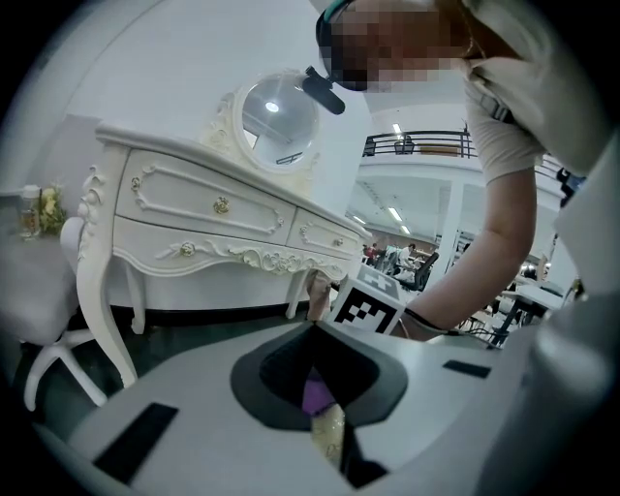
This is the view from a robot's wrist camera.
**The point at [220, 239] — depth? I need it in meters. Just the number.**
0.283

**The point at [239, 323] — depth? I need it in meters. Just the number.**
0.821

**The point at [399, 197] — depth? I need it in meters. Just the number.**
3.793

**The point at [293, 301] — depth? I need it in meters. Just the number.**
1.013

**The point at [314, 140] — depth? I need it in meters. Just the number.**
0.804

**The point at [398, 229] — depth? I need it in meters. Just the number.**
5.261

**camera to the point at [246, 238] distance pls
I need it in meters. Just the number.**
0.336

